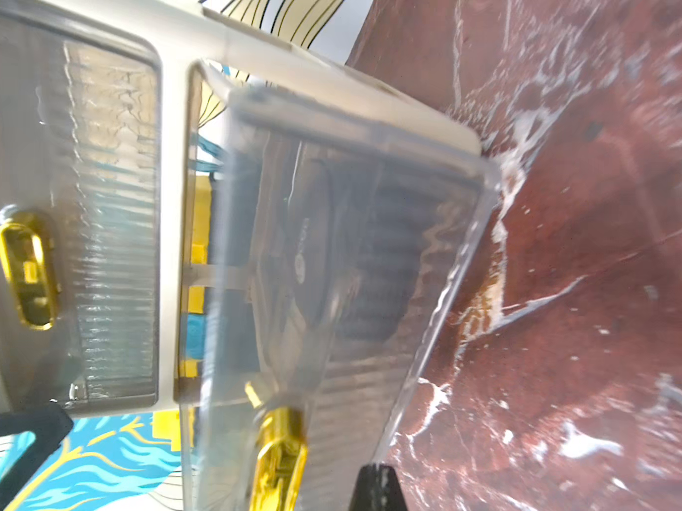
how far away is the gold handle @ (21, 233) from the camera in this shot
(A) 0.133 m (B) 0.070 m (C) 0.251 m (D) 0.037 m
(A)
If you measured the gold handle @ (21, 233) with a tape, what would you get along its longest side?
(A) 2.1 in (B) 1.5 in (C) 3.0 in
(A)
